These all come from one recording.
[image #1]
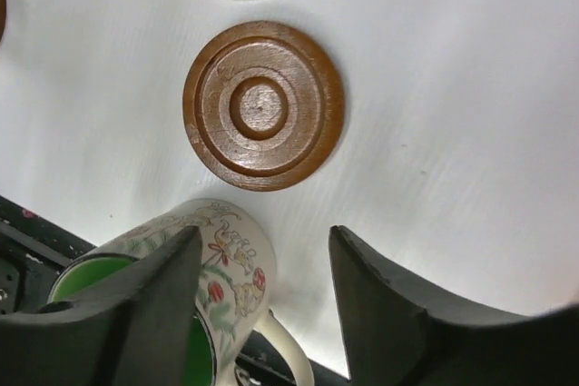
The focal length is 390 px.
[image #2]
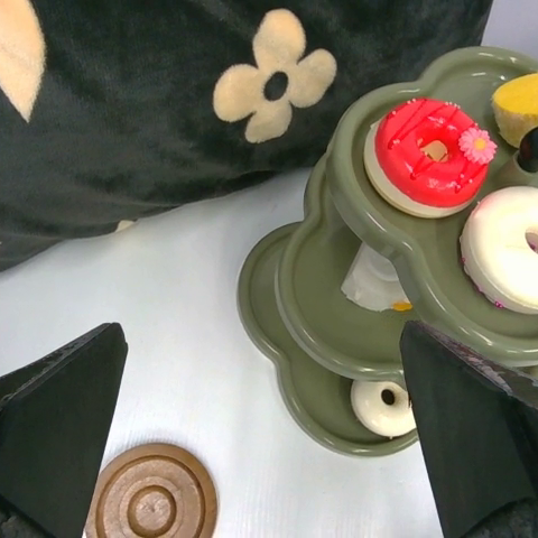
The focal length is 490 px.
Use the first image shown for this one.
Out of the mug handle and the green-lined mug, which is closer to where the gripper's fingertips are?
the green-lined mug
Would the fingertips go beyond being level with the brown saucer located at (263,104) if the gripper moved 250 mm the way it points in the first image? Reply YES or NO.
YES
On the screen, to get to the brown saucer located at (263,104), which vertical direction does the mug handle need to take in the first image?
up
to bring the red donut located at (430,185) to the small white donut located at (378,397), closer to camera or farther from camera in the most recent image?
farther
